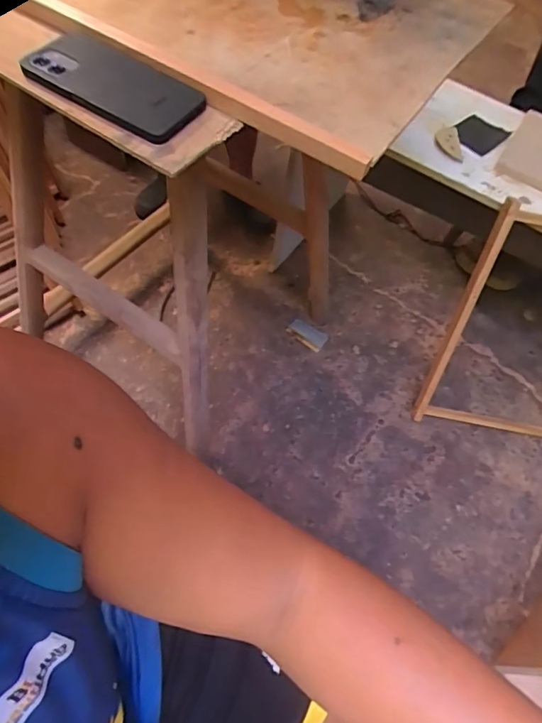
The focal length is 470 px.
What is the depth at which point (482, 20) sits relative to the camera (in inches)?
24.18

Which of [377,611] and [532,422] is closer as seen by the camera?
[377,611]

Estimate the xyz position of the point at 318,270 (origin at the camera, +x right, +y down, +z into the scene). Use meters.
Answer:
(0.121, -0.234, 1.213)

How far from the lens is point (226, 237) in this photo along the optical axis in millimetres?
1757

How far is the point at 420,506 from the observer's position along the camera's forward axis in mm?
1178

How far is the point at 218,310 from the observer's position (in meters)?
1.366

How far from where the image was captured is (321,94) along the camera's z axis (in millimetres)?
487

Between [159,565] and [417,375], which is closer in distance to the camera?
[159,565]

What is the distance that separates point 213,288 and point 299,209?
421 millimetres

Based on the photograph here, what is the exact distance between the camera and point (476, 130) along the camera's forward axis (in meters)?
1.097

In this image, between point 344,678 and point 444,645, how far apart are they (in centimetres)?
7.0

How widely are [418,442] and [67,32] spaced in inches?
44.45

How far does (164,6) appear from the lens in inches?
21.67

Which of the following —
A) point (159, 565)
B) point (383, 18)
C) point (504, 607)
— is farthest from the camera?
point (504, 607)

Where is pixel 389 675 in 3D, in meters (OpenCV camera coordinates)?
(0.076, 0.200, 0.302)

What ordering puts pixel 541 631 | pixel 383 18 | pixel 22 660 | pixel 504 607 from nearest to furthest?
pixel 22 660, pixel 383 18, pixel 541 631, pixel 504 607

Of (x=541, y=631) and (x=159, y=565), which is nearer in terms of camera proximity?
(x=159, y=565)

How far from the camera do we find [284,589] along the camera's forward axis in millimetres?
311

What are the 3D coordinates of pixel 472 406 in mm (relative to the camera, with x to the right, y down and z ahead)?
(568, 127, 1334)

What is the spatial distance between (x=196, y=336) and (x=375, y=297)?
837 mm

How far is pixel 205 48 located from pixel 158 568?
52.6cm

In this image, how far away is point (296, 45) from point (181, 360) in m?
0.524

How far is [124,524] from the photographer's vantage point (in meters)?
0.243
